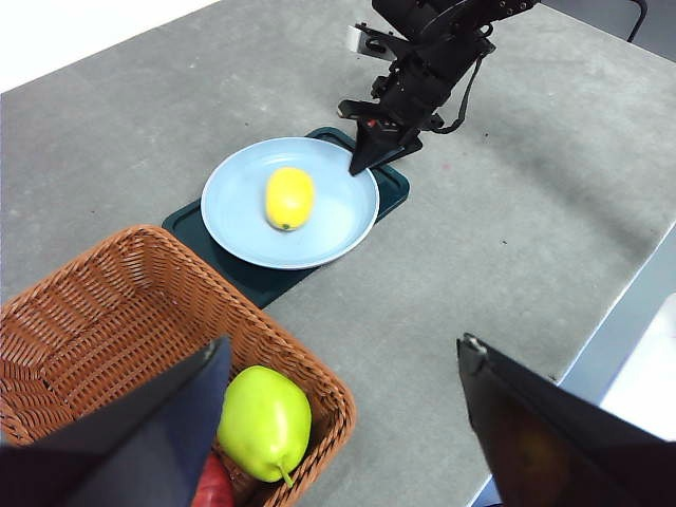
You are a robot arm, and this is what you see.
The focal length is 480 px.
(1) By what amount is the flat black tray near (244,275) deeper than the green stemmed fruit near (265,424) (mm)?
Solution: Looks like 172 mm.
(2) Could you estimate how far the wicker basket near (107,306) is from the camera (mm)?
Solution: It's 475 mm away.
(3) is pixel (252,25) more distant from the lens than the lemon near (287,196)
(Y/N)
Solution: Y
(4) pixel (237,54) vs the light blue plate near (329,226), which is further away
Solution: I think pixel (237,54).
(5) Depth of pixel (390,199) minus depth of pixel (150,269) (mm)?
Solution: Depth difference is 97 mm.
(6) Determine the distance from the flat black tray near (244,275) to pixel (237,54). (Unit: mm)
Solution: My estimate is 425 mm.
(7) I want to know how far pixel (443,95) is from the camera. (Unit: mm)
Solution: 509 mm.
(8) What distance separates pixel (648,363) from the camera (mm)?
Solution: Roughly 477 mm.
